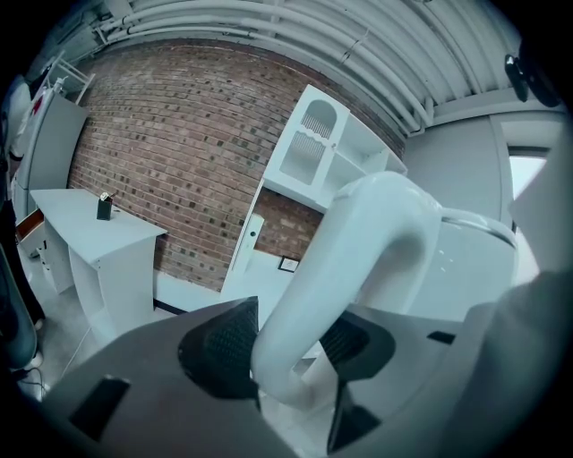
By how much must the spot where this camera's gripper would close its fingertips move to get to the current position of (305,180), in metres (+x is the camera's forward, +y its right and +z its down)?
(0.568, 0.092, -0.316)

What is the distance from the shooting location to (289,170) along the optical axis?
0.654 m

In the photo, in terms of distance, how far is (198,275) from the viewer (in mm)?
947

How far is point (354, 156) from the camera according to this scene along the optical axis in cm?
99.1

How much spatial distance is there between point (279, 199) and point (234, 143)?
1.778 feet

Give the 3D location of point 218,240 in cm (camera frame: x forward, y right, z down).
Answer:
(94.5, -50.5, 7.4)

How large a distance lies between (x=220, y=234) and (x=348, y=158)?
46.40 inches

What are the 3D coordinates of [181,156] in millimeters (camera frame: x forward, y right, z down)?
(771, -772, -540)

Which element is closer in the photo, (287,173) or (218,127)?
(287,173)

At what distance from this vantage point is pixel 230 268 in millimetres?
681

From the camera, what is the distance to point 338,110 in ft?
2.090

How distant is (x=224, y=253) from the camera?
3.184 ft

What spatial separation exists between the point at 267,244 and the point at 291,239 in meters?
0.197

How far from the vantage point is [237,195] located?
92.2 centimetres

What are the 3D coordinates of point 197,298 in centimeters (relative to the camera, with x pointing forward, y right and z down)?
(93.8, -74.3, 56.8)

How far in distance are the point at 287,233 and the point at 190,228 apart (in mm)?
747

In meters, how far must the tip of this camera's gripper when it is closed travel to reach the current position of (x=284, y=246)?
0.969

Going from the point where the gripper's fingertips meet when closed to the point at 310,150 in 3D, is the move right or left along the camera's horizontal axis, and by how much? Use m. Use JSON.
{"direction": "right", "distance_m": 0.118}

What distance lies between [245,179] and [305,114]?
57.2cm

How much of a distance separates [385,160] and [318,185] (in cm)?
63.1

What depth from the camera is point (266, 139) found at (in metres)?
0.893

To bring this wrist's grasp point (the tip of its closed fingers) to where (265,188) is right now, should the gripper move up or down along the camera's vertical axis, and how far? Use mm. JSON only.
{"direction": "up", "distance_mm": 361}

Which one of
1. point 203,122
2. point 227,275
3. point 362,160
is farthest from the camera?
point 362,160

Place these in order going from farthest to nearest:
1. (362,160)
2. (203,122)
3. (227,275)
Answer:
(362,160) → (203,122) → (227,275)

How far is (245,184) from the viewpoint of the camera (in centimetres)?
92.2

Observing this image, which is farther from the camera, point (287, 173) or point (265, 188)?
point (265, 188)
